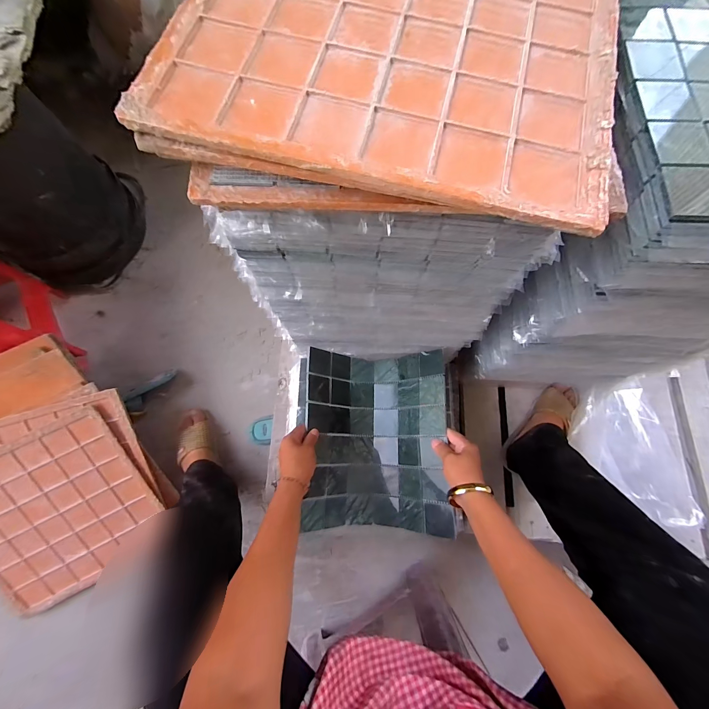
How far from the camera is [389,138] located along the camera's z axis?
226mm

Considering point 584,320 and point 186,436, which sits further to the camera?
point 186,436

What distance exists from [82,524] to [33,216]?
65.3cm

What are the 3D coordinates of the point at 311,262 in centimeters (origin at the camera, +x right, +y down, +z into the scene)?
(-4.8, -10.3, 35.5)

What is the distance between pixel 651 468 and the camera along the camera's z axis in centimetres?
68.1

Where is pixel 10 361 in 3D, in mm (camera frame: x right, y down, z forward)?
(-685, 14, 631)

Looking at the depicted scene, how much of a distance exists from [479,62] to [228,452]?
83.6 cm

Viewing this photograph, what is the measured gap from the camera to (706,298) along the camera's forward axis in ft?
1.12

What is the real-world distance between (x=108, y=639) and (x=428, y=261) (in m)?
0.97

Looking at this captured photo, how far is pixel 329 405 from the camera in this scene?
584 mm

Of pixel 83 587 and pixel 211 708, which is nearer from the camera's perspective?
pixel 211 708

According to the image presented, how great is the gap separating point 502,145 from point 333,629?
878 mm

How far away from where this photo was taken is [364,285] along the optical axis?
0.40 m

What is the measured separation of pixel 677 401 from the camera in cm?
76.7

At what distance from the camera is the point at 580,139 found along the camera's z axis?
0.22 m

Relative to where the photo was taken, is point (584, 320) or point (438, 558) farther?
point (438, 558)

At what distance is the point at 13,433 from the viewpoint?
612mm

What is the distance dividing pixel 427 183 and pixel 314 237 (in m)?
0.13

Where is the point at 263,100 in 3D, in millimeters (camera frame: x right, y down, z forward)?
(-67, -187, 233)

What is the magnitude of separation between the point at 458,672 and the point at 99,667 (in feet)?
2.48

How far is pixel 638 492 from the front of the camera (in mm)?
674

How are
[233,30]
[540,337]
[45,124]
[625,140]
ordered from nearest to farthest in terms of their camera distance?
[233,30] < [625,140] < [540,337] < [45,124]

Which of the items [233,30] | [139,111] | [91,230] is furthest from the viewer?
[91,230]
